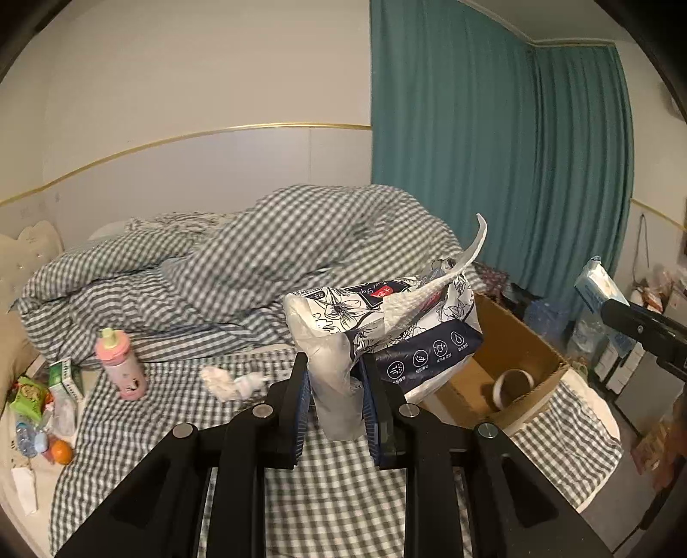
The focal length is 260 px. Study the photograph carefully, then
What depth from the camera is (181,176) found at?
3.520 ft

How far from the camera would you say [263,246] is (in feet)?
1.657

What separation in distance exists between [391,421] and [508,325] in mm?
466

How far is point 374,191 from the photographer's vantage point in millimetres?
661

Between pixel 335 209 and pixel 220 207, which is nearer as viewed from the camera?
pixel 335 209

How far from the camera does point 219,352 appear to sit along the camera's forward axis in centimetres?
55.4

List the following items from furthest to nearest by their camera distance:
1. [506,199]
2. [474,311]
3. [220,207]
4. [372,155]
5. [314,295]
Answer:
[506,199]
[372,155]
[220,207]
[474,311]
[314,295]

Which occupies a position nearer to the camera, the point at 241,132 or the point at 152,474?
the point at 152,474

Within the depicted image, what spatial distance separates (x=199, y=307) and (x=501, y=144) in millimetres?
2115

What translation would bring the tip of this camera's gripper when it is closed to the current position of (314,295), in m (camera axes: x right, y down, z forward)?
(-0.009, -0.034, 0.003)

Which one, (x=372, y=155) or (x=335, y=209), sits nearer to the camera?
(x=335, y=209)

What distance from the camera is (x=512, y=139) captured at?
1.421 metres

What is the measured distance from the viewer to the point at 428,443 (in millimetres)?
62

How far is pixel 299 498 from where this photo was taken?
0.288 metres

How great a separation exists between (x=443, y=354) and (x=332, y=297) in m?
0.072

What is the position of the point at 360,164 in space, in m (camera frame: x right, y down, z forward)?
(0.146, -0.691, 1.291)

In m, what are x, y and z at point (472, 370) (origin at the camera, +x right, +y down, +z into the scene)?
(0.297, 0.163, 0.493)

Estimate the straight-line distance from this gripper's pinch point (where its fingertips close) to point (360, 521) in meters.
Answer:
0.293

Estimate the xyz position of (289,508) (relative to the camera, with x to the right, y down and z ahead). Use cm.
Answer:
(-6.0, 29.4, 27.2)

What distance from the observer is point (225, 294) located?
0.513m

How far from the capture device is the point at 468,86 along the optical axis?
1.179m

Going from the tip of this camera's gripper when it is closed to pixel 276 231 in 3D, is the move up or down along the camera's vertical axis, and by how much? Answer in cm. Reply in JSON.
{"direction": "up", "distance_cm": 15.9}

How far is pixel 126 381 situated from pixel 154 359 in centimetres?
10.3

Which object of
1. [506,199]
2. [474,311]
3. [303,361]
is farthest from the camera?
[506,199]

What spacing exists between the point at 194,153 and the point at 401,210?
105.5cm

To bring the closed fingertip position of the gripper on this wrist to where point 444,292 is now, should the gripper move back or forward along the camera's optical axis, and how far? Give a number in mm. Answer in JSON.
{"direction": "forward", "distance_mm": 20}

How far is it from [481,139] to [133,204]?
86.52 inches
